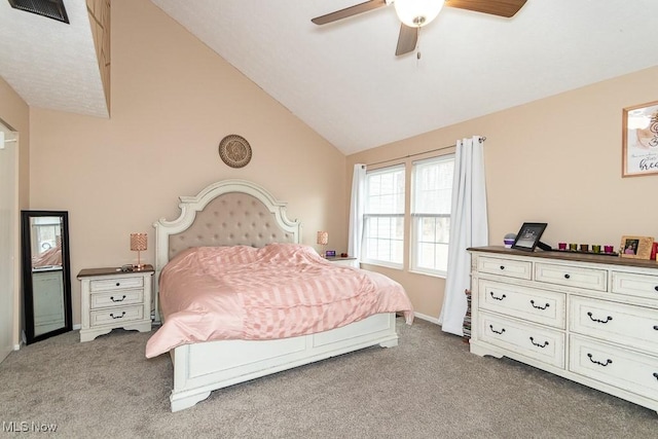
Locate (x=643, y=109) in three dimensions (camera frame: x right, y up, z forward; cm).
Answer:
(244, 86, 254)

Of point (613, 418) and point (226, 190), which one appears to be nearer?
point (613, 418)

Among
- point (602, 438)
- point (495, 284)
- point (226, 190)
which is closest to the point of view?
point (602, 438)

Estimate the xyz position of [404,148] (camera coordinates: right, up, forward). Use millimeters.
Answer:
(1055, 990, 4570)

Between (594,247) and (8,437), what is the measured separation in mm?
4195

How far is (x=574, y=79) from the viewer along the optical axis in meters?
2.84

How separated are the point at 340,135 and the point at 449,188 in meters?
1.99

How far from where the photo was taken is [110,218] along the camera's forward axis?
3910 millimetres

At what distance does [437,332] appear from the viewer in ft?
12.3

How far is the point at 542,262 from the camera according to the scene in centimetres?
269

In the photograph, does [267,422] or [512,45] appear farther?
[512,45]

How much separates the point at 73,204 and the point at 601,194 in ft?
17.3

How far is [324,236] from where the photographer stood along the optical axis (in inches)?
195

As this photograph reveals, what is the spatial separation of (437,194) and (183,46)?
386 centimetres

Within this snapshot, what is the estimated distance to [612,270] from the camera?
2.29 meters

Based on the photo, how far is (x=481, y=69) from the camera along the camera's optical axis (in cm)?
310

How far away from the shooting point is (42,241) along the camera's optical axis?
342 cm

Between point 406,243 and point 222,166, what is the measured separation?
2.80 meters

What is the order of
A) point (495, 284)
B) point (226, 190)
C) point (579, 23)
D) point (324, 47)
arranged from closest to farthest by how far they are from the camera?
point (579, 23) < point (495, 284) < point (324, 47) < point (226, 190)

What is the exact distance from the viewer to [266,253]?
413 cm

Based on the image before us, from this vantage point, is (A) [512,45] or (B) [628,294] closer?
(B) [628,294]

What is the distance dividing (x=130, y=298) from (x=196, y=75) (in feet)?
9.72

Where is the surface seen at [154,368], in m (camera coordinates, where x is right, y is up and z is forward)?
(-1.47, -1.26, 2.76)
